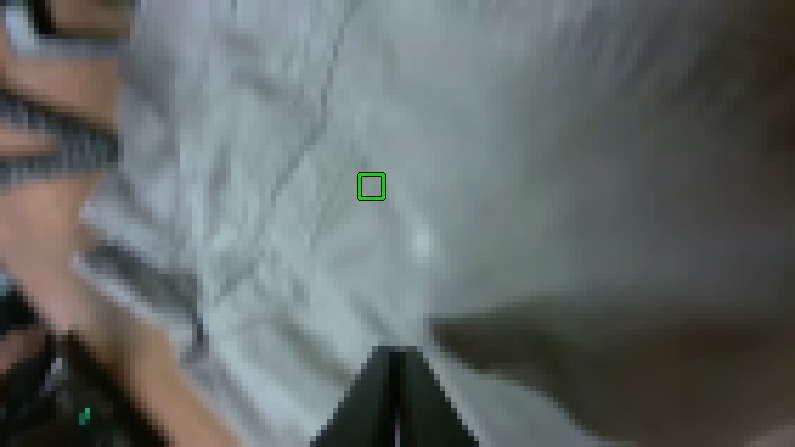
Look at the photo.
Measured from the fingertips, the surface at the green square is 0.06 meters away.
